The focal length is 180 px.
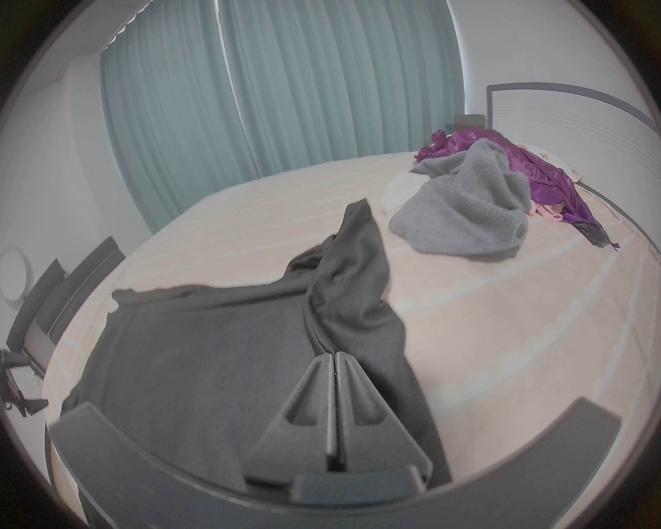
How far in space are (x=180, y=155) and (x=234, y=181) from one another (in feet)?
1.975

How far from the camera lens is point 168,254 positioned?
14.00 inches

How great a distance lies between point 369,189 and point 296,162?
1082 millimetres

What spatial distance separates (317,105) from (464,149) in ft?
3.941

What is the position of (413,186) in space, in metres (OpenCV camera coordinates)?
(0.134, -0.125, 0.258)

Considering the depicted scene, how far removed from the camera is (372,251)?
0.163m

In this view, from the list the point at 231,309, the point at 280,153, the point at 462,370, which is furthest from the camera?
the point at 280,153

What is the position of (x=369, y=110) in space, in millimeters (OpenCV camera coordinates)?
(276, -1068, 977)

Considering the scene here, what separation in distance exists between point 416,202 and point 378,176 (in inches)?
12.67

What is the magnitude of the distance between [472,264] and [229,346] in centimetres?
24.5

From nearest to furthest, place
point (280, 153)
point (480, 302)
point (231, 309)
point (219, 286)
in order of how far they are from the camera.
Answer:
point (480, 302) < point (231, 309) < point (219, 286) < point (280, 153)

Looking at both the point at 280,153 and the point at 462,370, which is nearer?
the point at 462,370

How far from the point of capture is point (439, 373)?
95 millimetres

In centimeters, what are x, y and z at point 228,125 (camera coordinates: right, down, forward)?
(-76.2, -104.4, 101.1)

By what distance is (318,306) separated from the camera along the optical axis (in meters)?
0.138

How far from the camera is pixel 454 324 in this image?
4.62 inches

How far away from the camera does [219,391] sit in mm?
100

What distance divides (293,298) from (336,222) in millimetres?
163

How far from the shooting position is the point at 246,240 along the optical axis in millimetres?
301

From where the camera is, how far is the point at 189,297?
0.591 ft

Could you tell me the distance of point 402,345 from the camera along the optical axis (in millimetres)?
107

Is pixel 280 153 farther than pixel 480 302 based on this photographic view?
Yes

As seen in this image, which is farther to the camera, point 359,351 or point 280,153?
point 280,153
